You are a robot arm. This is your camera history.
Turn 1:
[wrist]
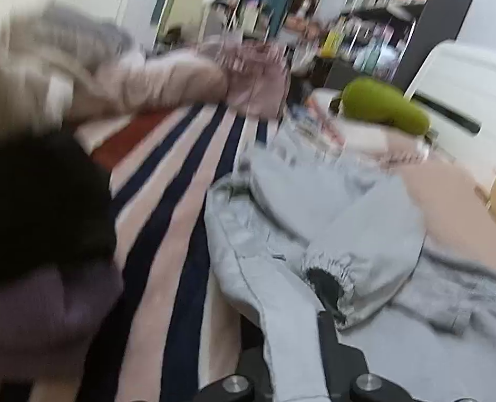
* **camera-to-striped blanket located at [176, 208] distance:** 478 millimetres
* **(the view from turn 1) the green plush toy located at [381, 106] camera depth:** 1049 millimetres
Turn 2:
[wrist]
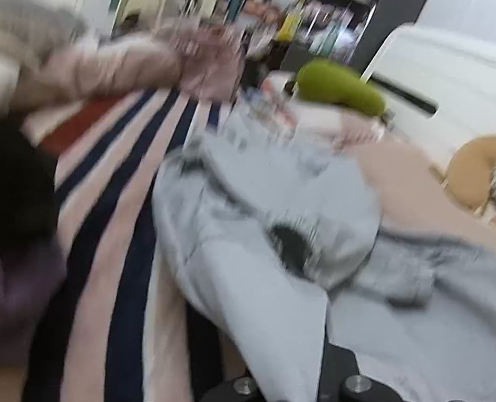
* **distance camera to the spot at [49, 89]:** 602 millimetres
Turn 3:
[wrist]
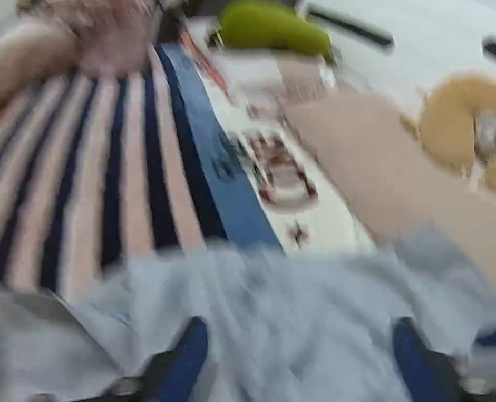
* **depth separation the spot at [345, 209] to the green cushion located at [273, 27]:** 321 millimetres
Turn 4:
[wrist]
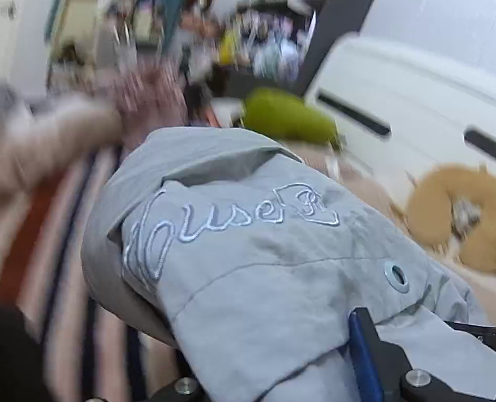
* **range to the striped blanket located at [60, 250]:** 525 millimetres
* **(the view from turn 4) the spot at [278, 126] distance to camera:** 1095 millimetres
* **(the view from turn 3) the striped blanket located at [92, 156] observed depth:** 484 millimetres
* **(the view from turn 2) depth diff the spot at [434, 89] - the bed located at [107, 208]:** 639 millimetres
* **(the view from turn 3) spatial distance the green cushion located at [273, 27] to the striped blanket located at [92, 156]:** 638 millimetres
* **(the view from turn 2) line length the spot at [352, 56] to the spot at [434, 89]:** 605 millimetres
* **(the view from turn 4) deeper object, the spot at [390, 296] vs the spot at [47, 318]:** The spot at [47, 318]
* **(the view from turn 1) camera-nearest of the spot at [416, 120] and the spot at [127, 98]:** The spot at [127, 98]
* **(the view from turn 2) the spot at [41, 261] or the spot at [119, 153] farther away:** The spot at [119, 153]
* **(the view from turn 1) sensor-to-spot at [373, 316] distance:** 353 millimetres
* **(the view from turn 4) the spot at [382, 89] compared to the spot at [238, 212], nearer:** The spot at [238, 212]
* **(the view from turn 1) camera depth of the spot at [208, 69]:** 965 millimetres
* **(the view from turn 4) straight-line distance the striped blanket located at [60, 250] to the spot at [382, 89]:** 1208 millimetres
